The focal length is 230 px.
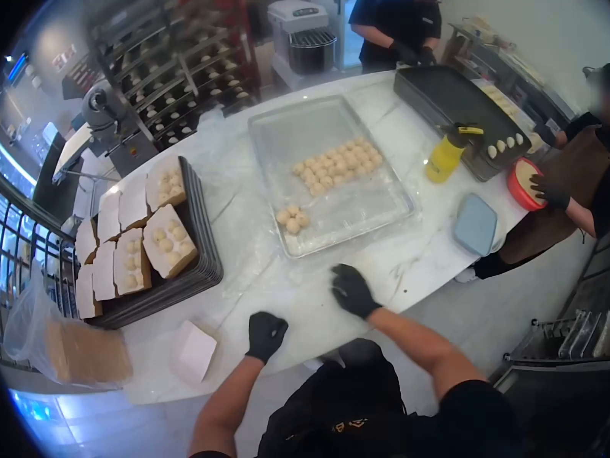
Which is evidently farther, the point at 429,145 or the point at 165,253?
the point at 429,145

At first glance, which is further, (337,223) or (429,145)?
(429,145)

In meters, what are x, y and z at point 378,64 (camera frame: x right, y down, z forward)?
(0.397, -0.940, 1.047)

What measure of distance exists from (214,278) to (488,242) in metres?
0.818

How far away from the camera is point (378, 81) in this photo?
0.881 meters

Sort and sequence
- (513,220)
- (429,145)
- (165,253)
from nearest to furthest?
(165,253), (513,220), (429,145)

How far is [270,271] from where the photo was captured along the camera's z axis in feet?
1.997

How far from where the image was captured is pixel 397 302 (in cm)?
58.1

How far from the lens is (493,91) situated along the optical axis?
84.9 centimetres

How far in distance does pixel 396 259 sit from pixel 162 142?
3.744 ft

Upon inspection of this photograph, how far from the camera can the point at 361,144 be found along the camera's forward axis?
0.719m

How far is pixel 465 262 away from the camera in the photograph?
0.570 m

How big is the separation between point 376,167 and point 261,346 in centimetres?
60.5

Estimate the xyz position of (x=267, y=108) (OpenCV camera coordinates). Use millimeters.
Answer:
(-155, -469, 826)

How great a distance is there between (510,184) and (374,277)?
0.675 metres

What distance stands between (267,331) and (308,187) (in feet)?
1.377

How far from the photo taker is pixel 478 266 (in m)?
1.018

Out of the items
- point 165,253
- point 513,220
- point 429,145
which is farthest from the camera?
point 429,145

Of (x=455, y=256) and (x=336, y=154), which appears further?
(x=336, y=154)

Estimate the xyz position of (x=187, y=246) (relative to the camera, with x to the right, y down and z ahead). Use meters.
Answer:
(-0.286, 0.044, 0.515)

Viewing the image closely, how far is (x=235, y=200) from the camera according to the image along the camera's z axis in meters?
0.703

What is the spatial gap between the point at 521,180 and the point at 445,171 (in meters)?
0.360

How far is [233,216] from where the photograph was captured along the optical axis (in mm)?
690
